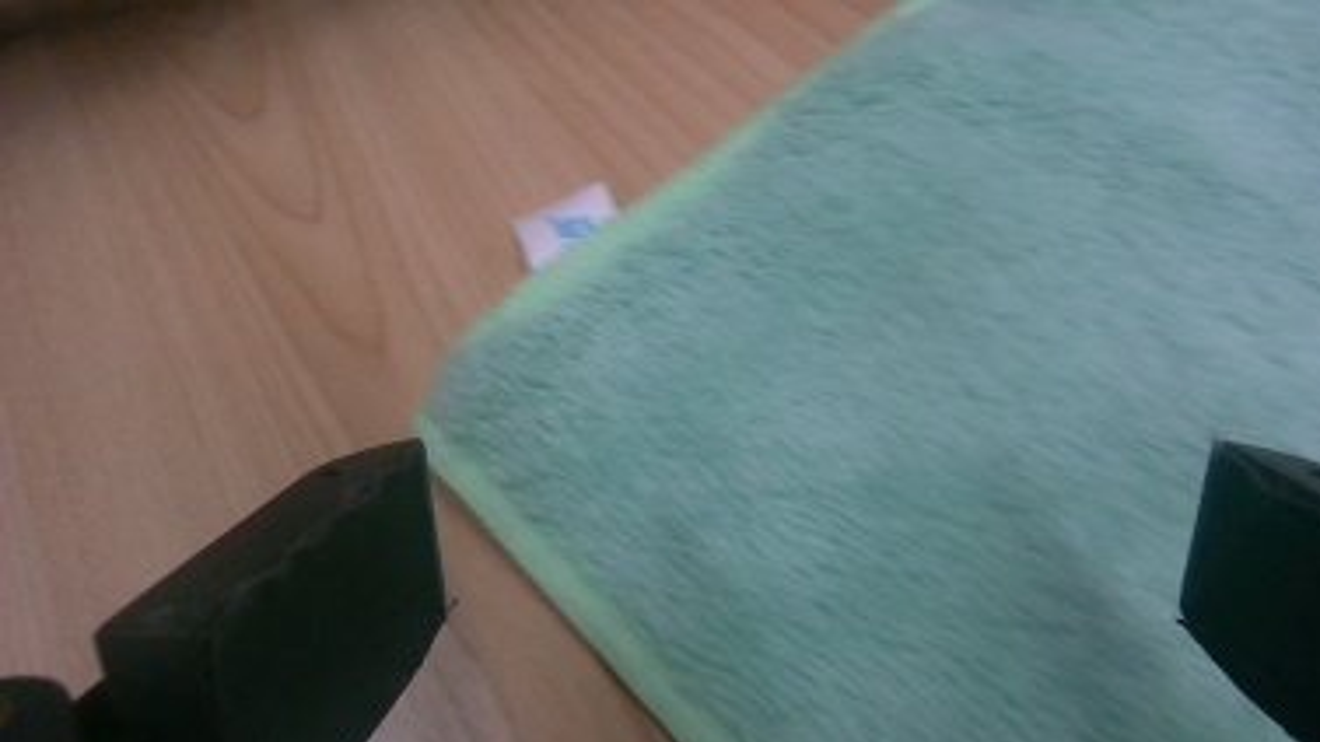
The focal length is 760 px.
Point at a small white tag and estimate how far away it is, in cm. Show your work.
Location: (565, 218)
Edge pixels: (522, 246), (614, 203)
Apparent size = √((614 − 522)² + (246 − 203)²) = 102 px
Real size ≈ 2.1 cm
Distance from the camera = focal length × real size ÷ apparent size = 760 × 2.1 ÷ 102 = 15.6 cm
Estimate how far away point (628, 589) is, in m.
0.12
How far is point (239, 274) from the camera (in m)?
0.16
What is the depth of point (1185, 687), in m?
0.11
